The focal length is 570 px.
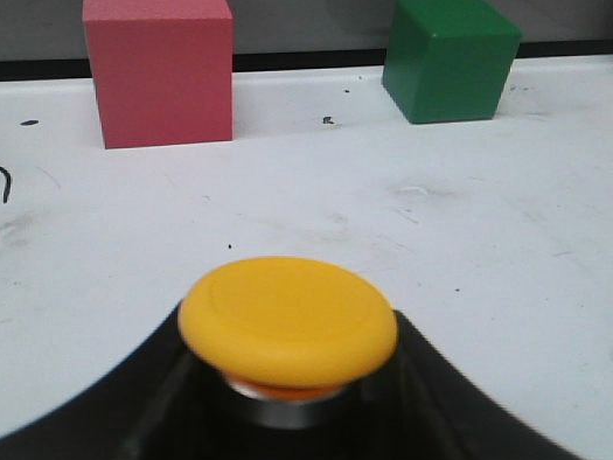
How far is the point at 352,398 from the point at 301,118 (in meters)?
0.218

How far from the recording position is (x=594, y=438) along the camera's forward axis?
6.84 inches

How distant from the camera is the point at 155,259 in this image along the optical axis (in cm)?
21.2

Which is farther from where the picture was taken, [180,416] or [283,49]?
[283,49]

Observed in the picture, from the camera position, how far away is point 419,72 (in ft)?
0.928

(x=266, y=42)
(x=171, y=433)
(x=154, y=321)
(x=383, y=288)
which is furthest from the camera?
(x=266, y=42)

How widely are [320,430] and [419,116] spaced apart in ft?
0.753

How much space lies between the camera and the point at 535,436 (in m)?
0.075

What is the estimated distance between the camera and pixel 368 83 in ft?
1.082

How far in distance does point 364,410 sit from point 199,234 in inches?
5.45

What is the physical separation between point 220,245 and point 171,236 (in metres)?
0.020

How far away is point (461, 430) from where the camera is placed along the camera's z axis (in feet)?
0.243

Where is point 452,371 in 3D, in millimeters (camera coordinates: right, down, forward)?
(23, 23, 93)

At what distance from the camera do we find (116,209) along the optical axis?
23.1 cm

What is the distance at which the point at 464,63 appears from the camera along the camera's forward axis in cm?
28.1

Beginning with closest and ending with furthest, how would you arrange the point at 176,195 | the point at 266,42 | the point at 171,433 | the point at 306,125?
the point at 171,433, the point at 176,195, the point at 306,125, the point at 266,42

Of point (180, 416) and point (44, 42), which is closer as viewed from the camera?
point (180, 416)

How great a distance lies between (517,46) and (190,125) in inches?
6.39

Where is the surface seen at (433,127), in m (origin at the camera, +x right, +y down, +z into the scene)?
(0.067, -0.053, 0.300)

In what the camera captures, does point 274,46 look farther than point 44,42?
Yes

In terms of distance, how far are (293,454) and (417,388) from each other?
0.023 m

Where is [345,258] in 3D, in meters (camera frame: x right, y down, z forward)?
(0.015, 0.011, 0.222)

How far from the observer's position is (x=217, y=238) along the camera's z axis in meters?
0.223
